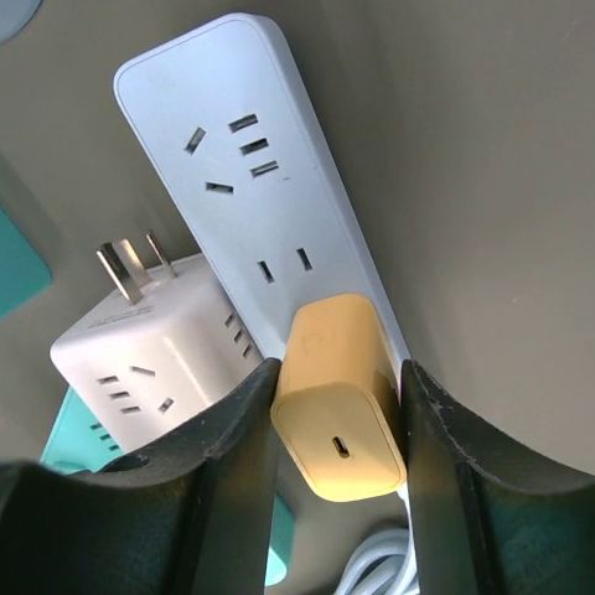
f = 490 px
Prompt: Trading the positions of the white adapter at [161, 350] and the yellow plug, which of them, the white adapter or the yellow plug, moves to the right?
Response: the white adapter

Prompt: If your gaze crosses the photo side to side and lands on the white power strip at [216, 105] later than the yellow plug, which edge is it heading toward, right or left?
Response: left

Prompt: In the camera image, does the white adapter fail to be on the gripper's left?
Response: no

